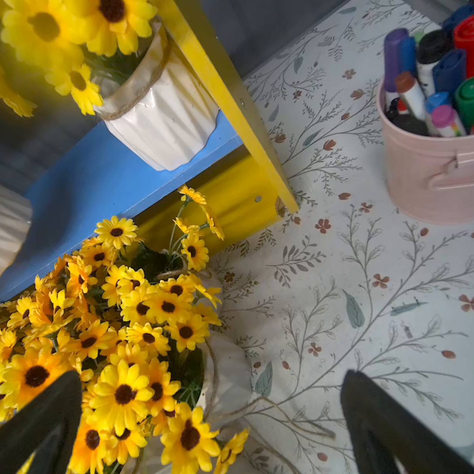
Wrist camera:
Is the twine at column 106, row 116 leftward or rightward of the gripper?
Looks like left.
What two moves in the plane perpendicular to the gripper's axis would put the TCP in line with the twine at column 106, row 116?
Shift 9.0 cm left and 7.0 cm up.
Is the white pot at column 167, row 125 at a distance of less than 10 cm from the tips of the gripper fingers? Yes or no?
no
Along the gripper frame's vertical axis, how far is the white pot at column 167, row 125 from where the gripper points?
Go 6.4 cm up.
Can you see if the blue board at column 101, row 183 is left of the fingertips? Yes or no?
yes
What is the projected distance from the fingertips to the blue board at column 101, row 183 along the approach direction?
Around 26.1 cm to go.
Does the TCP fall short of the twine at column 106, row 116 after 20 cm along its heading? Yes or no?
no
